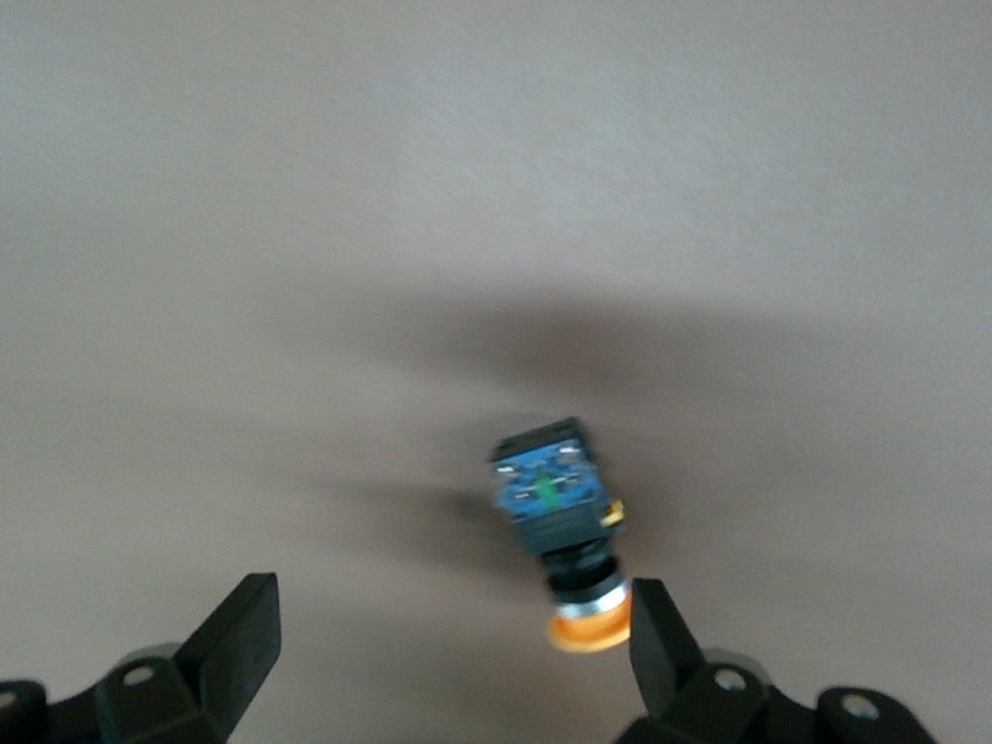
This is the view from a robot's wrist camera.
<question>How deep is the button at (555, 520) relative to the fingertips, in the gripper's pointing direction, in meters?</question>
<answer>0.051</answer>
<question>aim check on the button at (555, 520), tolerance 0.01m
Return a boolean.</question>
<answer>False</answer>
